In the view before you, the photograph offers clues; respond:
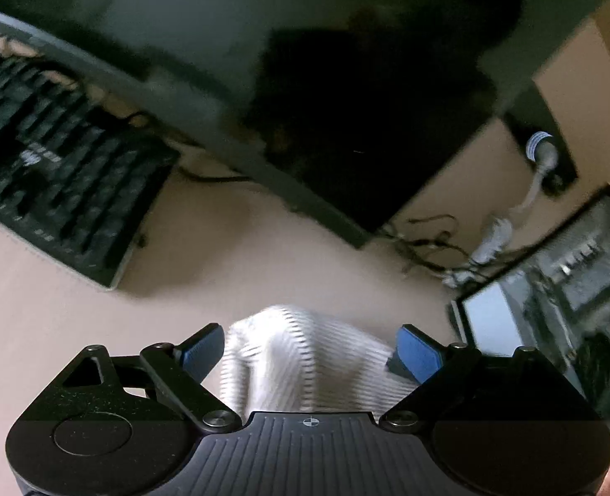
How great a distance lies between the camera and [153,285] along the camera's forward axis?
218 millimetres

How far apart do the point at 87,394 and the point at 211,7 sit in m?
0.223

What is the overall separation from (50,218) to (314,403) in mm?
202

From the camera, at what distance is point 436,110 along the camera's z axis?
204 mm

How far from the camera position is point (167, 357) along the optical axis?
0.087m

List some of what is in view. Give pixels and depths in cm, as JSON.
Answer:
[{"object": "monitor", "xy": [350, 116], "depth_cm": 21.0}]

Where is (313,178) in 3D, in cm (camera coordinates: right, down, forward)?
(0.6, -5.4, 23.8)

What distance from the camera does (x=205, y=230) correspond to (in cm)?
28.6

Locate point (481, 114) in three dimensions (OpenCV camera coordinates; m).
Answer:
(0.142, -0.108, 0.203)

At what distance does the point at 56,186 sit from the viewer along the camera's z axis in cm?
16.4

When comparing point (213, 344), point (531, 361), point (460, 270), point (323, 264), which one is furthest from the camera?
point (460, 270)

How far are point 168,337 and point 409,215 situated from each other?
41.5 cm

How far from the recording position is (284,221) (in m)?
0.376

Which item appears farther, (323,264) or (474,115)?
(323,264)

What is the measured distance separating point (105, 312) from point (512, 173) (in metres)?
0.581

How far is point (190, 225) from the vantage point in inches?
10.90

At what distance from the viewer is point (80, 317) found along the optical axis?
162mm

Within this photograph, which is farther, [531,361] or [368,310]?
[368,310]
